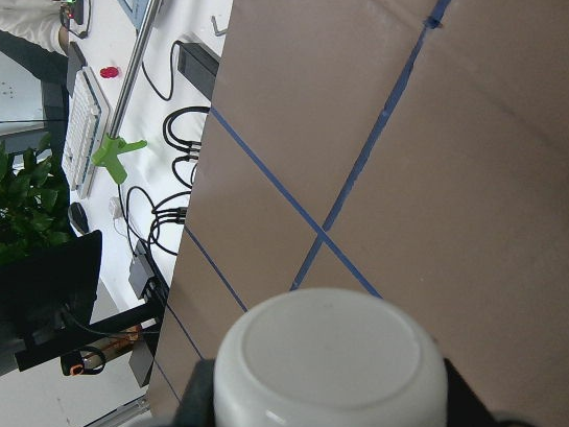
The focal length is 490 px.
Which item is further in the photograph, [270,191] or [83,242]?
[83,242]

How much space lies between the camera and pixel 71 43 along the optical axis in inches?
46.00

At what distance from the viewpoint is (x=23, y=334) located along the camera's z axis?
3.424 ft

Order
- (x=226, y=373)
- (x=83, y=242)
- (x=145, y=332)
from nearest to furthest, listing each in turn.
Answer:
1. (x=226, y=373)
2. (x=83, y=242)
3. (x=145, y=332)

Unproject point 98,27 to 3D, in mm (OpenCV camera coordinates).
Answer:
(-393, -394, 1023)

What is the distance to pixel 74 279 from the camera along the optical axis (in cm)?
101.7

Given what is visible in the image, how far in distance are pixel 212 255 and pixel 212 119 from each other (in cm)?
22.6

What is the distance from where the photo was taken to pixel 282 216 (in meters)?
0.597

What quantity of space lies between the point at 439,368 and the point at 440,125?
1.002 ft

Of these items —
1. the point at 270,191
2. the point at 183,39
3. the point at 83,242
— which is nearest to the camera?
the point at 270,191

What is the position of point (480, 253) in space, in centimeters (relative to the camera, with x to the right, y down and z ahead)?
(16.2, 3.3, 40.1)

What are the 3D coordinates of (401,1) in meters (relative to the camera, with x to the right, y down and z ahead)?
(0.094, -0.171, 0.389)

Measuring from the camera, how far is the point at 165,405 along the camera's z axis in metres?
1.179

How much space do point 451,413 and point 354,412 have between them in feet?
0.111

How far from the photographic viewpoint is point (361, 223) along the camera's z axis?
0.497 metres

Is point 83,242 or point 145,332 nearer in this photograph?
point 83,242

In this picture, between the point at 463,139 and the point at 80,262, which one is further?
the point at 80,262

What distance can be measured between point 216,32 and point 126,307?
978mm

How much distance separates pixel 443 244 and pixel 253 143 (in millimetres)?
272

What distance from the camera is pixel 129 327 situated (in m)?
1.164

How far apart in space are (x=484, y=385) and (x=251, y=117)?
0.380 metres

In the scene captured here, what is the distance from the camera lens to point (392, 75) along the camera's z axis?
0.417m

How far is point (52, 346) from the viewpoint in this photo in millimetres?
1055
